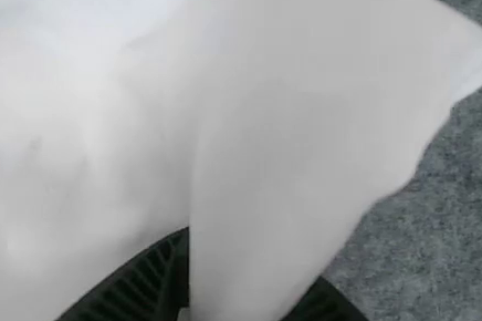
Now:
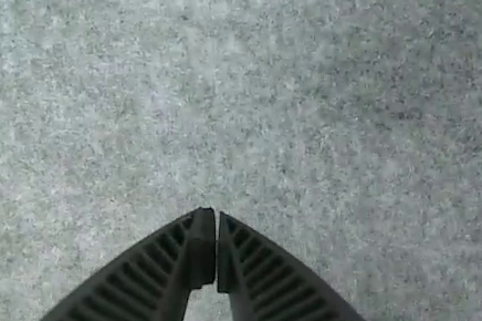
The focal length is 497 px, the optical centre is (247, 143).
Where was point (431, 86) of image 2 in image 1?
out of view
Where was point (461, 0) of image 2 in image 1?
out of view
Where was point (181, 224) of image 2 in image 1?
on the gripper
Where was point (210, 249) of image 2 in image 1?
on the gripper
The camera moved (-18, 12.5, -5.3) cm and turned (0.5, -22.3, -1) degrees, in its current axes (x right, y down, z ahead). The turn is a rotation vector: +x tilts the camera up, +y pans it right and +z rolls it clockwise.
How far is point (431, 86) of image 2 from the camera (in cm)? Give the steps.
In image 1: out of view, so can't triangulate
Depth ≈ 21.5 cm
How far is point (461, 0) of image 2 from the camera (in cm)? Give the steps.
In image 1: out of view, so can't triangulate
Depth ≈ 21.4 cm
